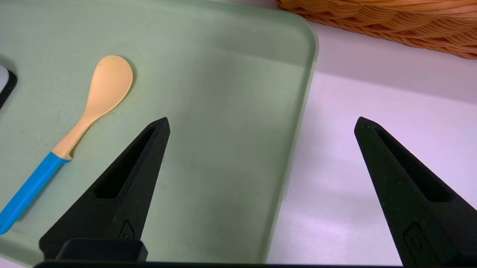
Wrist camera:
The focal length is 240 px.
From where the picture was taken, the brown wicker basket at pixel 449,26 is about 16.1 cm away.
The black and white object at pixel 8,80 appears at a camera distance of 23.5 cm.
